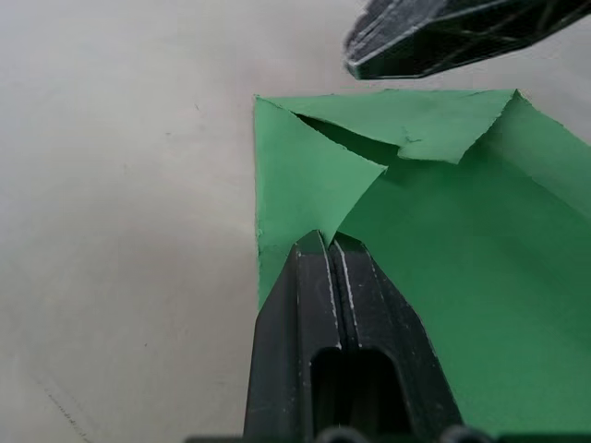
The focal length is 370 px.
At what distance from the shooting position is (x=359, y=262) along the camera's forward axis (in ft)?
0.236

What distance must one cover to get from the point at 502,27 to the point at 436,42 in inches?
0.62

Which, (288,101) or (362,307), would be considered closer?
(362,307)

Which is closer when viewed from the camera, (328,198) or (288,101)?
(328,198)

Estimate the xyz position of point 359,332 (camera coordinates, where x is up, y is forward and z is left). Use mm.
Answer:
(-18, 59, -10)

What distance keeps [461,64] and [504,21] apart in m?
0.013

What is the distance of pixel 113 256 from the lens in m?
0.105

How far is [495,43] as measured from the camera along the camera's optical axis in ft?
0.283

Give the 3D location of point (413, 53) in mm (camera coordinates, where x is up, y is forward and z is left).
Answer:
(40, 86, -28)

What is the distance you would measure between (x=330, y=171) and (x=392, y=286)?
0.149ft

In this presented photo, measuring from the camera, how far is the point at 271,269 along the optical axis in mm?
98

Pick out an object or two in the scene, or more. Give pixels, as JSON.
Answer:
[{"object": "green paper", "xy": [443, 268]}]

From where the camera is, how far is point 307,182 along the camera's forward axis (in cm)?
10.5

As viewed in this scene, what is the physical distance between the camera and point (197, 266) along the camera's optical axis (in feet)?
0.344

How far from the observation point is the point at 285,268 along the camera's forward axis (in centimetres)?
7.5

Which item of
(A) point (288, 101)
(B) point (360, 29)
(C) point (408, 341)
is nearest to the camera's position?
(C) point (408, 341)

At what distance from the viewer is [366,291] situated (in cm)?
6.6
